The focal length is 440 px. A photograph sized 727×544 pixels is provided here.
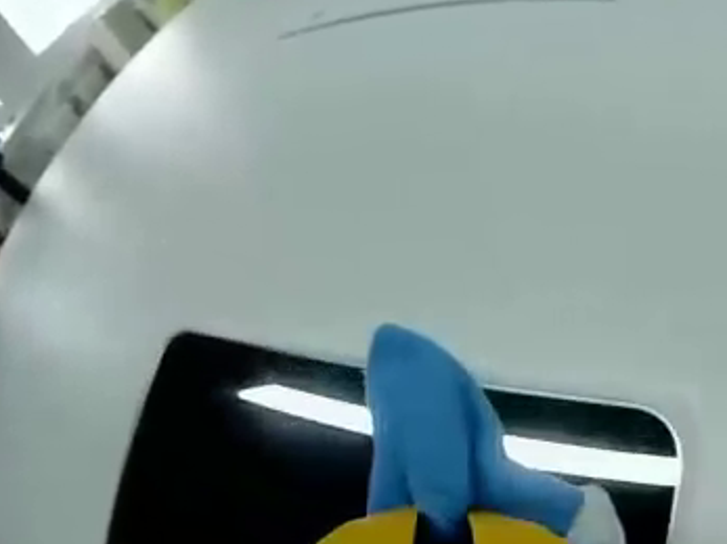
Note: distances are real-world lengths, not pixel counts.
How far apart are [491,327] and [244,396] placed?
0.344 feet

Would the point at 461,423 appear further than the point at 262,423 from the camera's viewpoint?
No

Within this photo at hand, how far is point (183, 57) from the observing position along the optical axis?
499mm

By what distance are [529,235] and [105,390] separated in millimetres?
247

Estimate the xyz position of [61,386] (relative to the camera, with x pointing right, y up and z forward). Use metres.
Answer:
(-0.219, -0.073, 0.255)

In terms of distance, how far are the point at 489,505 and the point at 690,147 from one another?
179 mm

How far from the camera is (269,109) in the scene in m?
0.306

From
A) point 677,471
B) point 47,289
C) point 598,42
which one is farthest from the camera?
point 47,289

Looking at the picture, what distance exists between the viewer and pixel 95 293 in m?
0.286

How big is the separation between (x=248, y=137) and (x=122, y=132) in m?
0.258

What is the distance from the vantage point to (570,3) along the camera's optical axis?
0.828 feet

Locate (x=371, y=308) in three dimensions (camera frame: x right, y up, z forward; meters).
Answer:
(0.003, -0.015, 0.180)

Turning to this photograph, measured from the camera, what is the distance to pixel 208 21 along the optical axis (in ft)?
1.834

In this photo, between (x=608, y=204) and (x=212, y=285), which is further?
(x=212, y=285)

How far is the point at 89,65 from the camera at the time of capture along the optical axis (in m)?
3.605

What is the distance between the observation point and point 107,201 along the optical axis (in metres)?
0.357

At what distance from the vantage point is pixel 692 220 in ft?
0.466

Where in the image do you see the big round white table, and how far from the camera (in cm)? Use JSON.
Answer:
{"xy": [568, 157], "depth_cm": 18.1}
